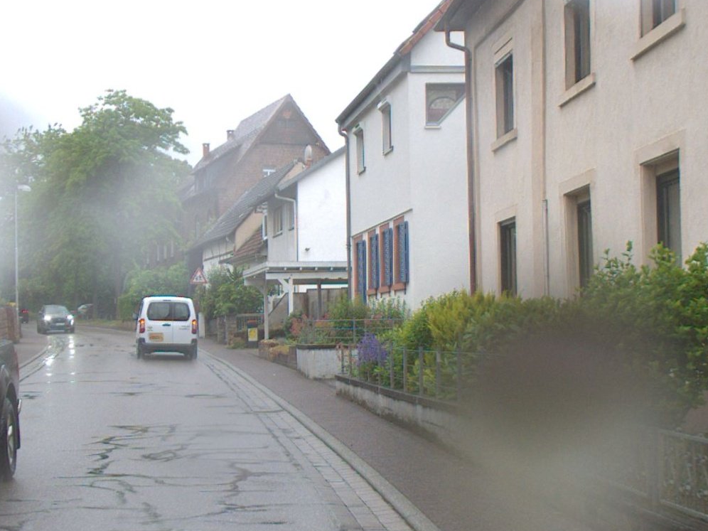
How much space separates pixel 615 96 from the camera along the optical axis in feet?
44.6

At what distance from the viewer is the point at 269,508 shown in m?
8.93

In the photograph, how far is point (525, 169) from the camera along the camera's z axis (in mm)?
17629

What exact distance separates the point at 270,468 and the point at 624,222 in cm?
497

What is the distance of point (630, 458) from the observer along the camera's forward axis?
901 cm

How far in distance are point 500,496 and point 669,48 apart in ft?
16.8

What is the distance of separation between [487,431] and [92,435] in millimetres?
5569

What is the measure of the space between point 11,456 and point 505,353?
501cm

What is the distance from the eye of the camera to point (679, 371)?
8650 mm

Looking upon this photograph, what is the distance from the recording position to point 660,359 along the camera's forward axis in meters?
8.61

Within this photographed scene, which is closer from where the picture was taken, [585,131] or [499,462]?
[499,462]

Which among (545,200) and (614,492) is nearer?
(614,492)

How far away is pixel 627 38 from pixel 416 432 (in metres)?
4.91

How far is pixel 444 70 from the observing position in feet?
89.5

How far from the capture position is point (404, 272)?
2769cm

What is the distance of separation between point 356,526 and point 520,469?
67.1 inches

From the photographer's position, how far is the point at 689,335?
852 cm

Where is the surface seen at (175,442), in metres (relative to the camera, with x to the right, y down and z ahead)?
(-2.09, 1.98, 13.32)

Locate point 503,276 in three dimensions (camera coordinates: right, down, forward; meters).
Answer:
(2.44, 0.17, 19.09)

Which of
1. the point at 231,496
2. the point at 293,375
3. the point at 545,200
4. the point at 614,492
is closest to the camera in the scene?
the point at 614,492

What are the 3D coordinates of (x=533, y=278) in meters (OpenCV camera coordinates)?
(2.63, 0.18, 17.16)

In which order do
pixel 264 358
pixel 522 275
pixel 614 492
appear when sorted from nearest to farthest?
pixel 614 492 → pixel 522 275 → pixel 264 358
